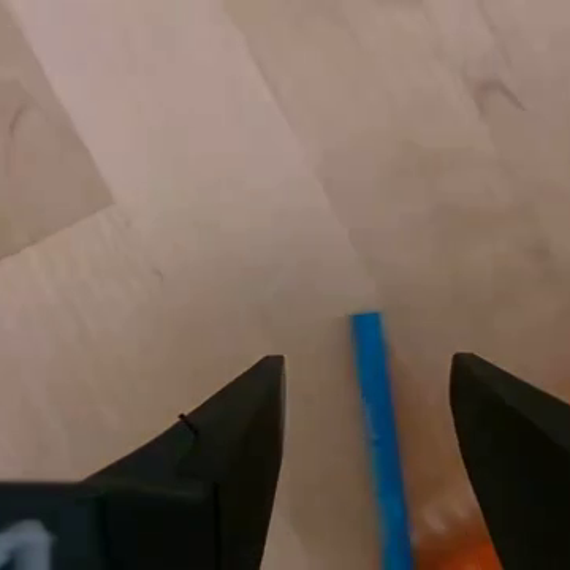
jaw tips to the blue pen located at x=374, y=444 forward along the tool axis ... 0.013 m
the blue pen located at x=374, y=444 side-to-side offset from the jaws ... right by 0.004 m
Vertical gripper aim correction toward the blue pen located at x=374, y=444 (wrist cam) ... down
